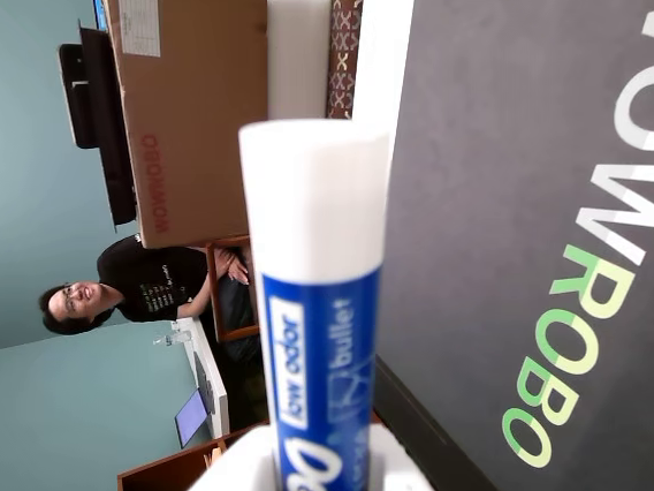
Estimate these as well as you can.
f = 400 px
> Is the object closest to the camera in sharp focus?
No, the close-up object looks somewhat blurry.
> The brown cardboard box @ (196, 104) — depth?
63.5 cm.
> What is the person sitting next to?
The person is sitting next to a white table with a laptop on it.
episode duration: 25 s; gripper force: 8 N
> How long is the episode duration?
25 s
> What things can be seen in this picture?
A blue and white marker, a dark mat with lettering, a cardboard box, a seated person, a laptop and a clear bottle are in view.
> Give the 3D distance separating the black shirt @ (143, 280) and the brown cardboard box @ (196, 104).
124.7 cm.
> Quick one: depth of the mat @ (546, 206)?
23.6 cm.
